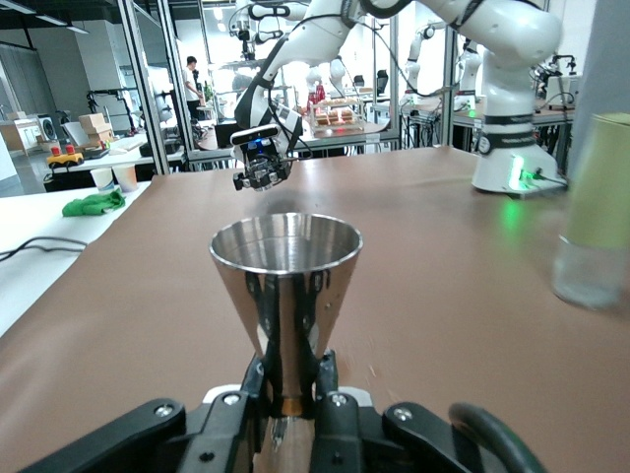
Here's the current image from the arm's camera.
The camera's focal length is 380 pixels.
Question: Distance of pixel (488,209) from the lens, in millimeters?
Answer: 862 millimeters.

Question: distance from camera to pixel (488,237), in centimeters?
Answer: 71.8 centimeters.

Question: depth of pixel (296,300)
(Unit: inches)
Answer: 4.3 inches.

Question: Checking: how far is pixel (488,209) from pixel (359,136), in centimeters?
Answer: 140.9 centimeters.

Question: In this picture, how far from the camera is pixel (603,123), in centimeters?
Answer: 43.4 centimeters.

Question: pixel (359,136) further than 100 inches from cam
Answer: No.

